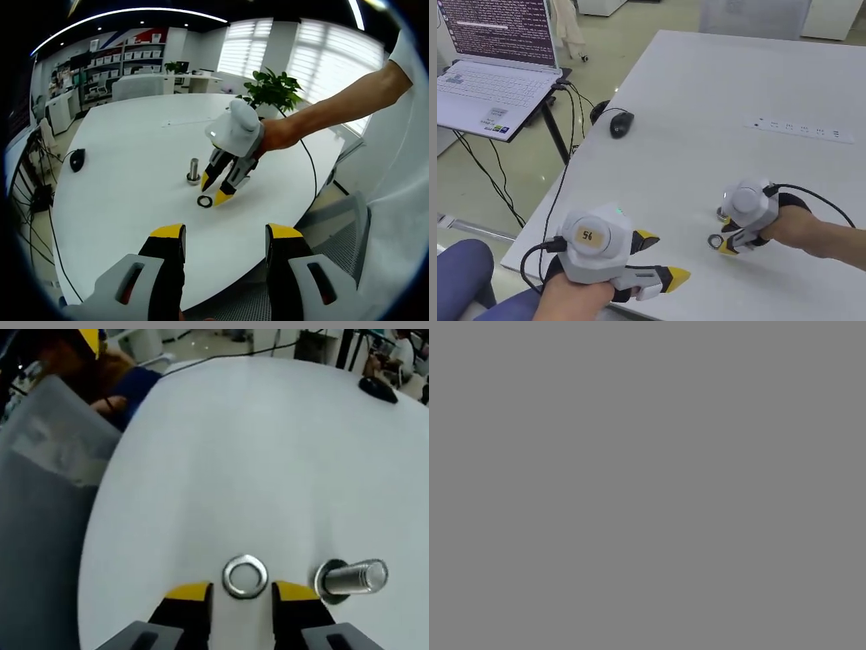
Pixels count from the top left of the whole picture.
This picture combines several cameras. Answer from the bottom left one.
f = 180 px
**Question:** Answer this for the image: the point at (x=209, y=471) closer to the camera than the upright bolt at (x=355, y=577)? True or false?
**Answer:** false

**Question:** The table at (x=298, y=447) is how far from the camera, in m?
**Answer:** 0.177

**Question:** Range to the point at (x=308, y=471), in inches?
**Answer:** 6.3

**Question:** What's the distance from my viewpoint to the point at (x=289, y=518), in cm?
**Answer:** 14.2

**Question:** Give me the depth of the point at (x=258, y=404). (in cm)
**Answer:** 22.1

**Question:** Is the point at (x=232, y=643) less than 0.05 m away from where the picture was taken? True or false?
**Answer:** false

